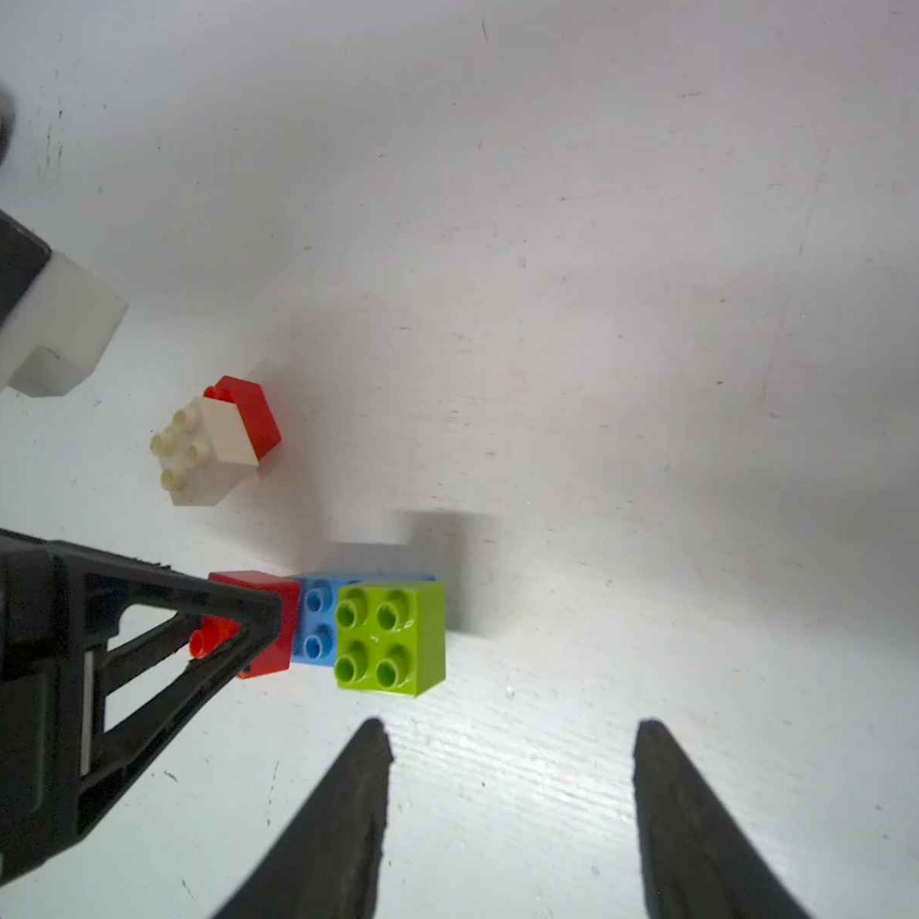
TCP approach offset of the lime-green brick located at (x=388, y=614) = 7 centimetres
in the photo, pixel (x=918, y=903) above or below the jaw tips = below
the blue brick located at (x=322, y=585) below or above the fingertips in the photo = above
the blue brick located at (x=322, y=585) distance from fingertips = 13 centimetres
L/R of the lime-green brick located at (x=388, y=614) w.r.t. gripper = left
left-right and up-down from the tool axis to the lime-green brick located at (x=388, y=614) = left: 4 centimetres / down: 3 centimetres
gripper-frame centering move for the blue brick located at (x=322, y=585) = left: 7 centimetres / down: 4 centimetres
